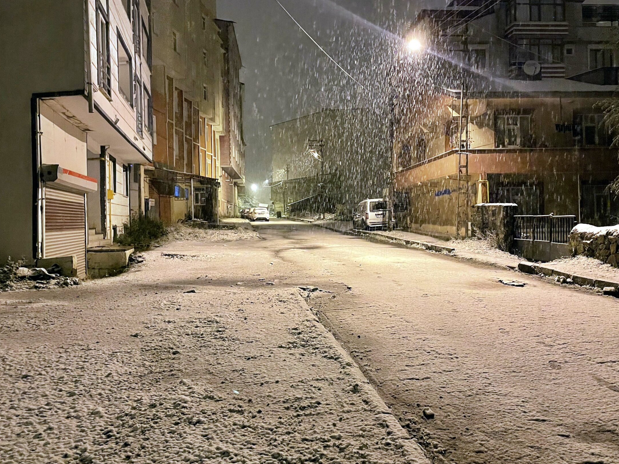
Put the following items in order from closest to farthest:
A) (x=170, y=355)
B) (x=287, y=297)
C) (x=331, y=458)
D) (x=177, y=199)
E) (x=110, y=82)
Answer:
(x=331, y=458) → (x=170, y=355) → (x=287, y=297) → (x=110, y=82) → (x=177, y=199)

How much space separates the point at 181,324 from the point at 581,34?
38.8 metres

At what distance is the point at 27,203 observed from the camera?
8.70 meters

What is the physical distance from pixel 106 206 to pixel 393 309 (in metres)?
13.1

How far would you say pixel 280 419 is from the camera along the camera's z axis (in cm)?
276

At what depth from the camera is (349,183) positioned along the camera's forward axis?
58.9 meters

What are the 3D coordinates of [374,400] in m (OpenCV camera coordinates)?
(0.44, 1.13, 2.97)

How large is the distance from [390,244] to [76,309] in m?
15.7

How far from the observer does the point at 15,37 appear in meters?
8.87

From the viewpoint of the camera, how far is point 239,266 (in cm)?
1127

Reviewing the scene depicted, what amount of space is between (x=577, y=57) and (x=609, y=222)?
17.4 metres

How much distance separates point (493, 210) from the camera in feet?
52.0

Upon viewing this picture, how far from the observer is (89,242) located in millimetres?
13603

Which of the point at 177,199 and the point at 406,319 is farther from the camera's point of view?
the point at 177,199

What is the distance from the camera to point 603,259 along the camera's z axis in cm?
986

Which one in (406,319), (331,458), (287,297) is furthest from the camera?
(287,297)

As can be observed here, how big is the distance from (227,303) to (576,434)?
460 centimetres

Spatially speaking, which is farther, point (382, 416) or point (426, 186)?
point (426, 186)

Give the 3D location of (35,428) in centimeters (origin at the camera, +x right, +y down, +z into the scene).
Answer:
(-159, 114, 261)

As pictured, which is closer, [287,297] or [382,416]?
[382,416]

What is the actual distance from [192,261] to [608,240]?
1039 cm

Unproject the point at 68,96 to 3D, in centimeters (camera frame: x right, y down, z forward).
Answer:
(-487, -276, 884)

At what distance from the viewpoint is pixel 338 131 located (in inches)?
2454
